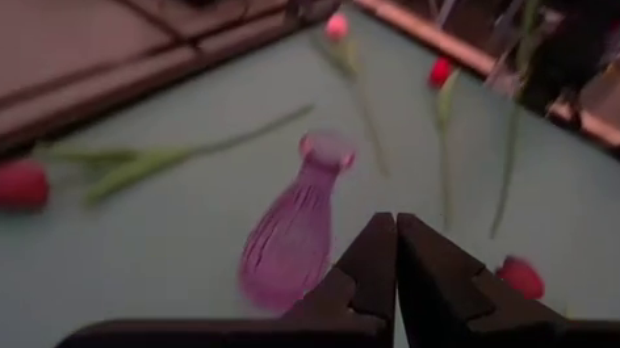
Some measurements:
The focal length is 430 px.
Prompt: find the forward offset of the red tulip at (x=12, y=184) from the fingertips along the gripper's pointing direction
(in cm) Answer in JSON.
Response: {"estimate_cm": 18.5}

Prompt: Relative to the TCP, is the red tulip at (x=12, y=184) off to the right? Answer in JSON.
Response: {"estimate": false}

